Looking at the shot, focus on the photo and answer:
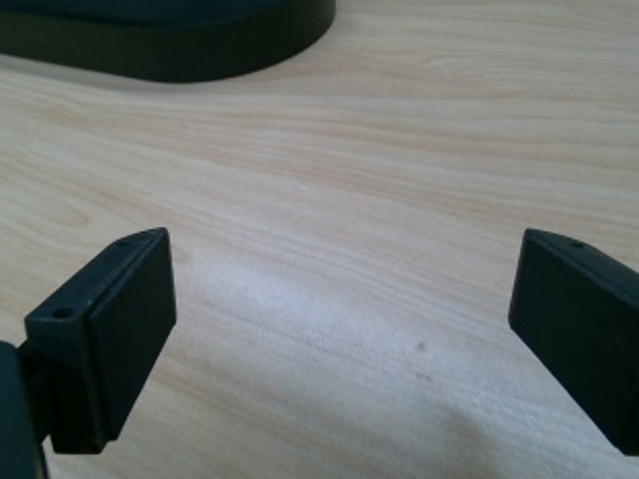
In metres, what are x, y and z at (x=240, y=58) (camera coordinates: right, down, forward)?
(-0.041, -0.093, 0.226)

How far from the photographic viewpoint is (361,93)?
0.709ft

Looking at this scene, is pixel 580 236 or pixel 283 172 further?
pixel 283 172

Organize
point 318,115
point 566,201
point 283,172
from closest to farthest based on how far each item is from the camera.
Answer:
point 566,201
point 283,172
point 318,115

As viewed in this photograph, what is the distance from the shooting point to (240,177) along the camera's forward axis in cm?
18.4

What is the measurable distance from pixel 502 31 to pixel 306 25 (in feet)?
0.353

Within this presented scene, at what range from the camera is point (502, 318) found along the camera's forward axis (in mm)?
136

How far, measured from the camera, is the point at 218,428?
12.1cm

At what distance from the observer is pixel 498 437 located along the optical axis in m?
0.116

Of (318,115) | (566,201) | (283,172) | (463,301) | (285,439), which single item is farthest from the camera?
(318,115)

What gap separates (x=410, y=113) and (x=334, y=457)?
0.488 ft

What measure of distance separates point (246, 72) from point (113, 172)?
89 mm

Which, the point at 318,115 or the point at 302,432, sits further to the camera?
the point at 318,115

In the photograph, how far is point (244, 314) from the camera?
0.469 ft

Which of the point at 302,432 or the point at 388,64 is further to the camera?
the point at 388,64

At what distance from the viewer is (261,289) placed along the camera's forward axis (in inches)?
5.84

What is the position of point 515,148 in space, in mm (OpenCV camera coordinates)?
(80, -37, 184)

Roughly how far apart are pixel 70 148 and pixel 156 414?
14.2 centimetres

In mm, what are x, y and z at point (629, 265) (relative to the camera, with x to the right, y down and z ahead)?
(99, 8, 145)

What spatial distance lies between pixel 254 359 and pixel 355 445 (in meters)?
0.038

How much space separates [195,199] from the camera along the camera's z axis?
17.8 centimetres

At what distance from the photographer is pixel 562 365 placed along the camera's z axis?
0.085 m

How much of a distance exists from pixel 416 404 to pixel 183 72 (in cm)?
19.4
